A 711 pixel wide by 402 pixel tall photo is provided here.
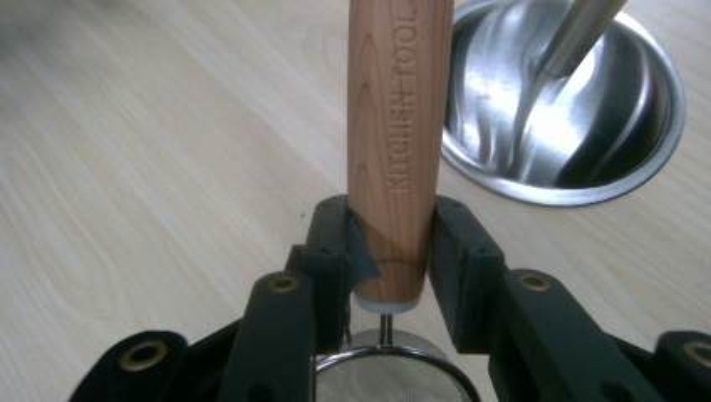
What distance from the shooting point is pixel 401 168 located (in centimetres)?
8.8

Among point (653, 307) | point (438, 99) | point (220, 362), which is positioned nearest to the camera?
point (220, 362)

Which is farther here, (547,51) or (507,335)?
(547,51)

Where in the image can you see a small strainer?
[394, 381]

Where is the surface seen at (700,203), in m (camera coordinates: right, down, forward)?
(0.176, 0.001, 0.184)

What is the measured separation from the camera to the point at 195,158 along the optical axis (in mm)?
213

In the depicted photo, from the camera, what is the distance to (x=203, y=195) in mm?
205

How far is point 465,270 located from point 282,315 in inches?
1.50

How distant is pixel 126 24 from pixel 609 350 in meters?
0.312

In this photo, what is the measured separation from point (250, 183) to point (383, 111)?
137 mm

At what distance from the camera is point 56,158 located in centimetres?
21.9

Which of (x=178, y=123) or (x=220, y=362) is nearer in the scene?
(x=220, y=362)

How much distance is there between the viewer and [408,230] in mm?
93

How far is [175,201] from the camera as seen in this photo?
205 mm

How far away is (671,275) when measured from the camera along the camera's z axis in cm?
17.4

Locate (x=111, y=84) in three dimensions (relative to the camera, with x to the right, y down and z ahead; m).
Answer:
(-0.157, -0.076, 0.234)

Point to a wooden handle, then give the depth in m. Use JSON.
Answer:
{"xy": [394, 151], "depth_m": 0.087}

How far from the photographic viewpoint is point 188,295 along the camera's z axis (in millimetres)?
188

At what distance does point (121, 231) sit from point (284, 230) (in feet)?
0.304
